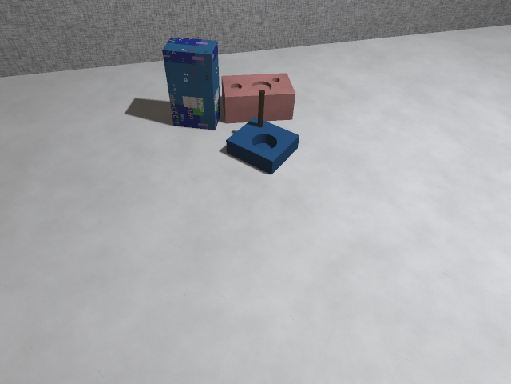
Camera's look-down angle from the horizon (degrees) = 46 deg
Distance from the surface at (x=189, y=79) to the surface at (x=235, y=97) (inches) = 2.6 inches
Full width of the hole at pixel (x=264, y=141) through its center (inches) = 1.2 inches
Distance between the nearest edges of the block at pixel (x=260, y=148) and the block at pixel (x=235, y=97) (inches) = 0.7 inches
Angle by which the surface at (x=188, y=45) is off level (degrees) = 0 deg
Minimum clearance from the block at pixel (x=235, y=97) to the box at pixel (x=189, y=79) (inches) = 0.2 inches
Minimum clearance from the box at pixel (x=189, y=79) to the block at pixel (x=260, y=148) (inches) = 1.6 inches
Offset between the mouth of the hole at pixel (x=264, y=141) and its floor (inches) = 0.6 inches
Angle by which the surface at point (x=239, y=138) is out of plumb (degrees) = 90 deg
